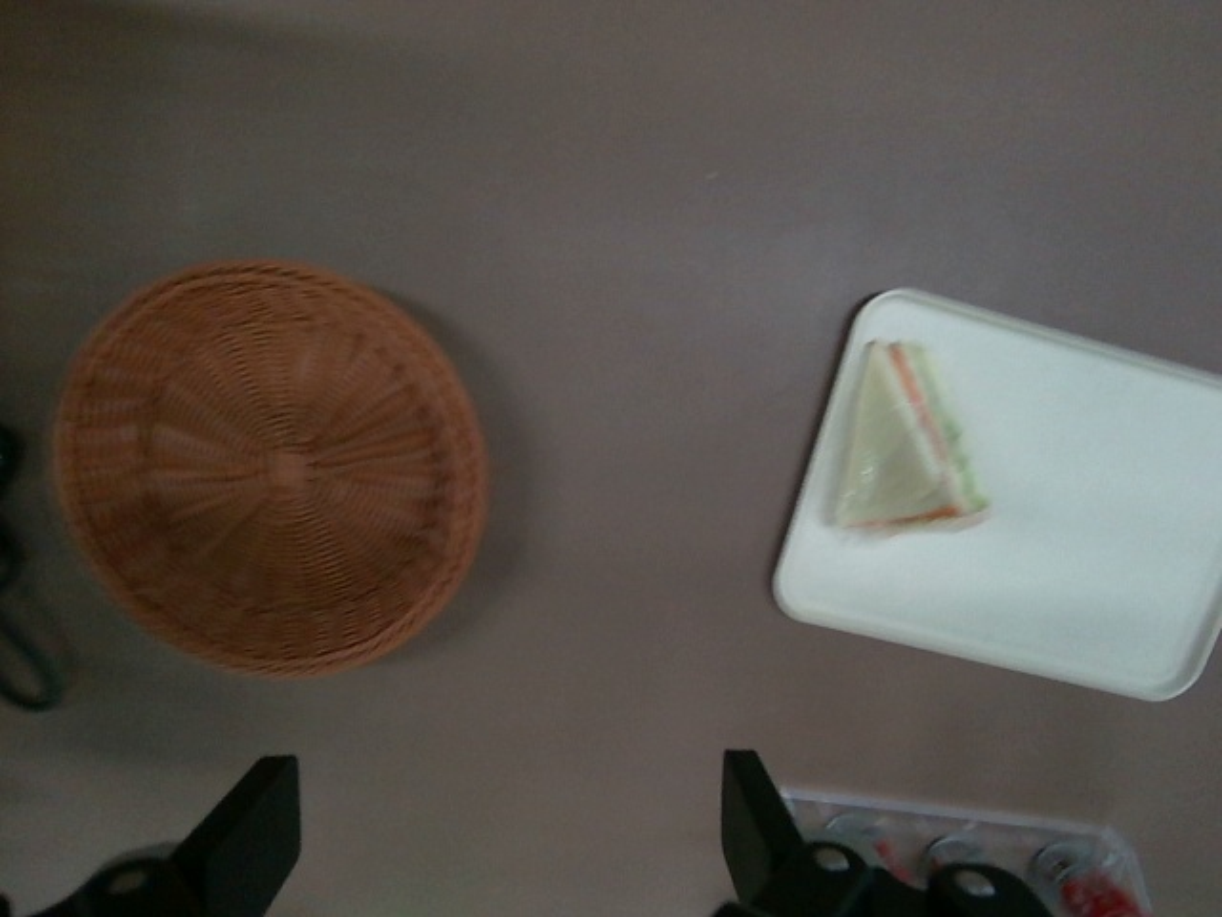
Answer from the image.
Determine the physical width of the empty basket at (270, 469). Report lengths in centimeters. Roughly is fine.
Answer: About 29 cm
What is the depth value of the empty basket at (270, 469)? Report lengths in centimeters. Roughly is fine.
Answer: About 55 cm
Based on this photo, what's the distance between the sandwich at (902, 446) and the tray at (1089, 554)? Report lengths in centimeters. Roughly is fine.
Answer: About 19 cm
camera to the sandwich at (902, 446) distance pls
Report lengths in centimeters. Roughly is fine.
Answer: About 57 cm
